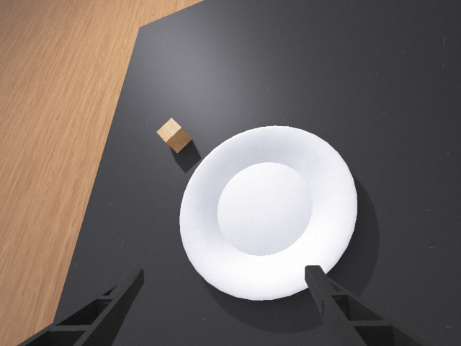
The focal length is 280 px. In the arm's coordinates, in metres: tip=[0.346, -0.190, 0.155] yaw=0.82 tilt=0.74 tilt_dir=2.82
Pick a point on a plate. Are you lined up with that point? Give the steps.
Plate: pixel (267, 212)
Where the gripper would land if it went straight down: (274, 293)
Error right in the image ≈ -0.003 m
Error up in the image ≈ 0.074 m
Image right, in the arm's axes = (cos(yaw), sin(yaw)) = (cos(0.82), sin(0.82)) = (0.682, 0.731)
Image up, in the arm's axes = (-sin(yaw), cos(yaw)) = (-0.731, 0.682)
Move = error right * image right + error up * image up = -0.003 * (0.682, 0.731) + 0.074 * (-0.731, 0.682) = (-0.056, 0.048) m
Target = tip + move = (0.346, -0.190) + (-0.056, 0.048) = (0.290, -0.142) m
Length of the move = sqrt((-0.056)^2 + 0.048^2) = 0.074 m
Lined up (within 0.02 m)? 0.074 >= 0.02, so no
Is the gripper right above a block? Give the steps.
Block: pixel (173, 135)
Where the gripper would land if it went straight down: (274, 293)
Error right in the image ≈ -0.106 m
Error up in the image ≈ 0.183 m
Image right, in the arm's axes = (cos(yaw), sin(yaw)) = (cos(0.82), sin(0.82)) = (0.682, 0.731)
Image up, in the arm's axes = (-sin(yaw), cos(yaw)) = (-0.731, 0.682)
Move = error right * image right + error up * image up = -0.106 * (0.682, 0.731) + 0.183 * (-0.731, 0.682) = (-0.206, 0.047) m
Target = tip + move = (0.346, -0.190) + (-0.206, 0.047) = (0.140, -0.143) m
Length of the move = sqrt((-0.206)^2 + 0.047^2) = 0.211 m
Lined up (within 0.02 m)? 0.211 >= 0.02, so no
